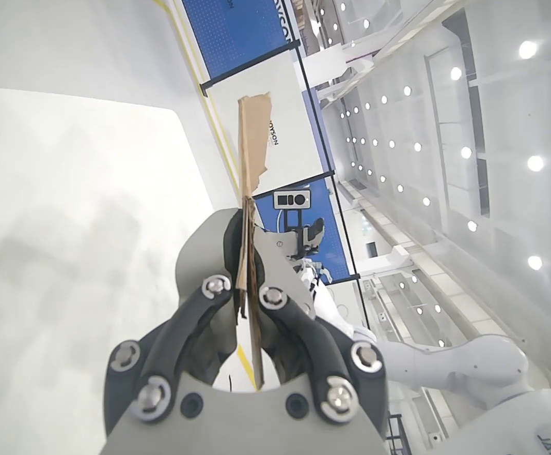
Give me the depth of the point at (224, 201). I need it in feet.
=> 8.5 feet
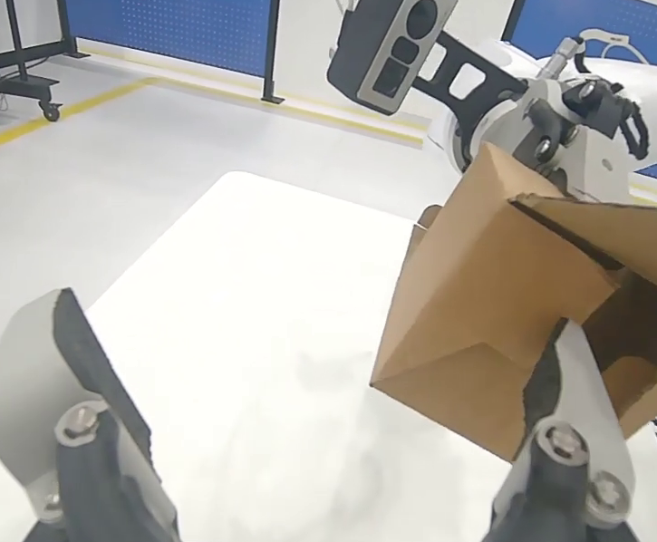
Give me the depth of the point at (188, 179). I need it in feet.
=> 6.5 feet
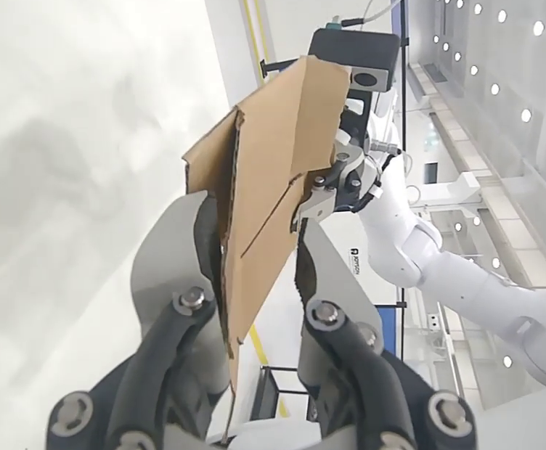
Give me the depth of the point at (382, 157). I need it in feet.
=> 1.3 feet
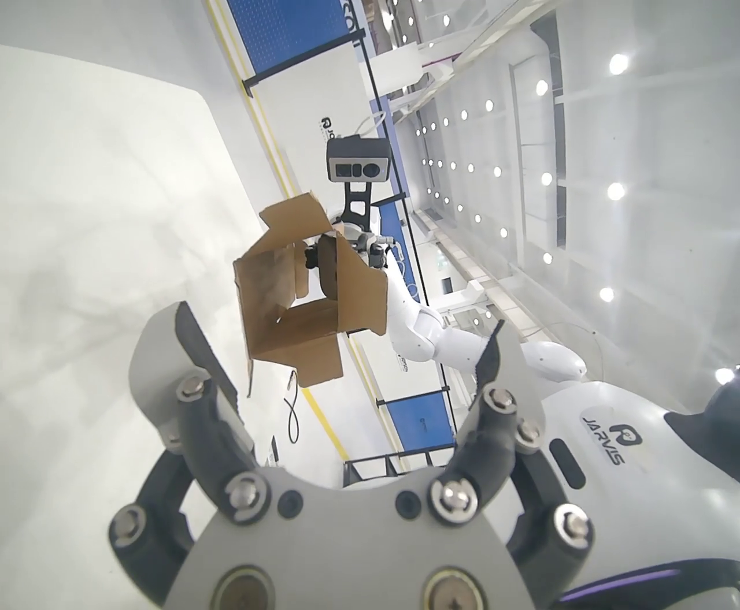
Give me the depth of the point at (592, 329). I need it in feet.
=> 13.4 feet
